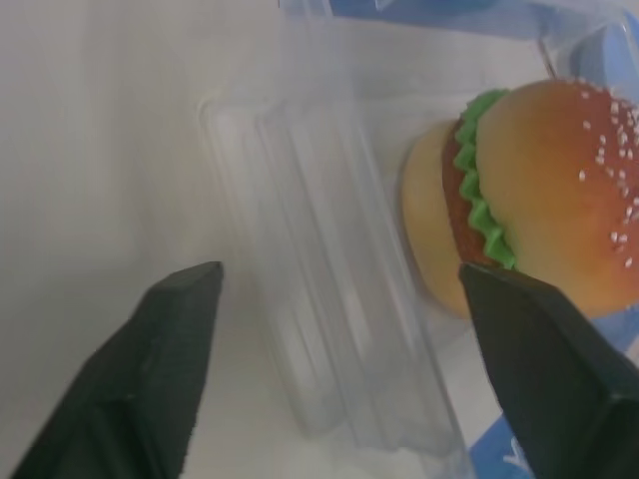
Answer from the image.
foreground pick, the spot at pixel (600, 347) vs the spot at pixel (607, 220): The spot at pixel (600, 347).
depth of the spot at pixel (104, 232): 106 millimetres.
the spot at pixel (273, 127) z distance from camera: 137 millimetres.
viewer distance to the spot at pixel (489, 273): 90 millimetres.
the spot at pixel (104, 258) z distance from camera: 105 millimetres.
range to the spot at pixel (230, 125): 131 millimetres.
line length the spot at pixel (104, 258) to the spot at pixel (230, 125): 58 millimetres.
